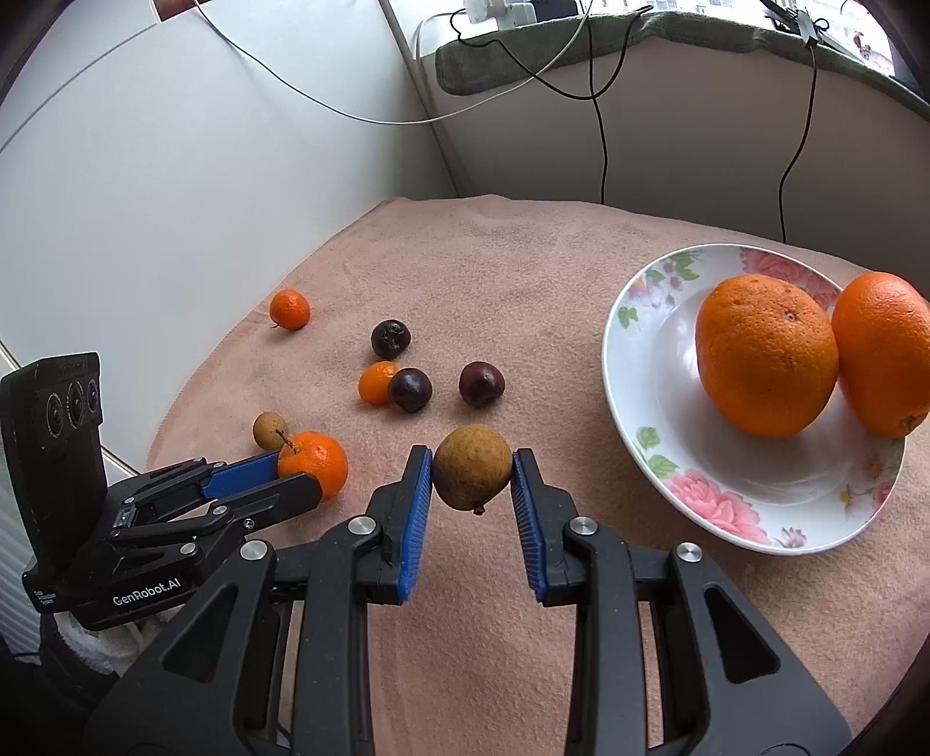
To grasp the brown kiwi-like fruit at pixel [472, 463], what opening width is needed?
Around 2.5 cm
Depth to the brown kiwi-like fruit at pixel [472, 463], please.
Around 10.7 cm
